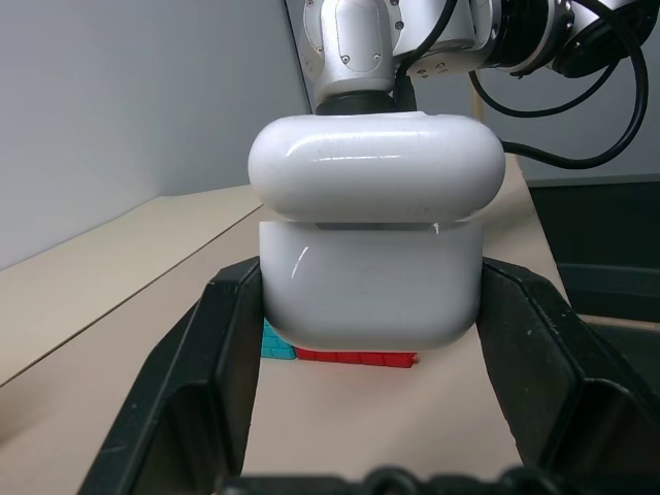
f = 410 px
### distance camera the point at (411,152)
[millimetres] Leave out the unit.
74

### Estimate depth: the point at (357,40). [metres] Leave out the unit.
0.225

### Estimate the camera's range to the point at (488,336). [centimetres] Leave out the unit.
8.6

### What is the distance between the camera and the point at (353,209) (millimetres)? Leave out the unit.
78

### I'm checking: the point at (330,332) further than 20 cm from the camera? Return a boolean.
false

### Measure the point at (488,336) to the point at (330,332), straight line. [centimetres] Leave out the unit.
3.4

